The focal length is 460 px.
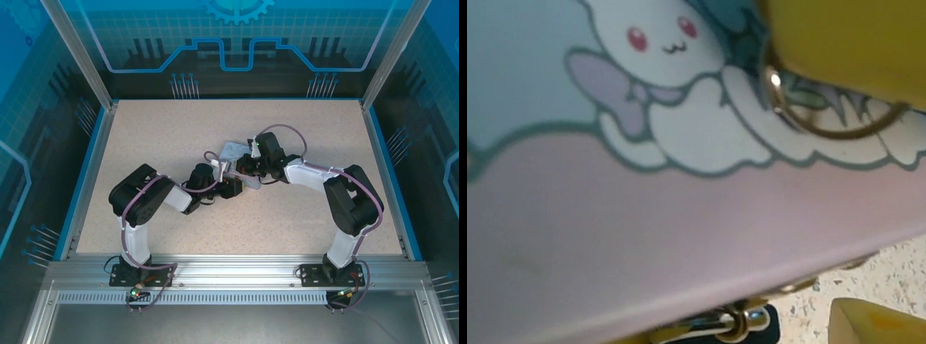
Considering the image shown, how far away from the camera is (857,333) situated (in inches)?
2.88

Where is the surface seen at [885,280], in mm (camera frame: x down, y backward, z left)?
(43, -176, -74)

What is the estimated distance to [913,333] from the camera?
0.072 m

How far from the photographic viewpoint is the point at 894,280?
0.589 feet

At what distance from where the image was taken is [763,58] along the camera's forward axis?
0.144 ft

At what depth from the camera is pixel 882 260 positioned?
180 mm

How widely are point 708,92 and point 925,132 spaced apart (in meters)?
0.040

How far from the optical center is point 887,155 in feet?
0.188

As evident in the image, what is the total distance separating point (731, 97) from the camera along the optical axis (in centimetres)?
4.3

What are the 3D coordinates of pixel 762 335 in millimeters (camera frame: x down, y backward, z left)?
(35, -98, -14)

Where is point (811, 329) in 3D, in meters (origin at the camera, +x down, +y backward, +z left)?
(0.049, -0.143, -0.036)

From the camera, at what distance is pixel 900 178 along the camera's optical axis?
0.058m

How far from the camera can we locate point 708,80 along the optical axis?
0.139 ft
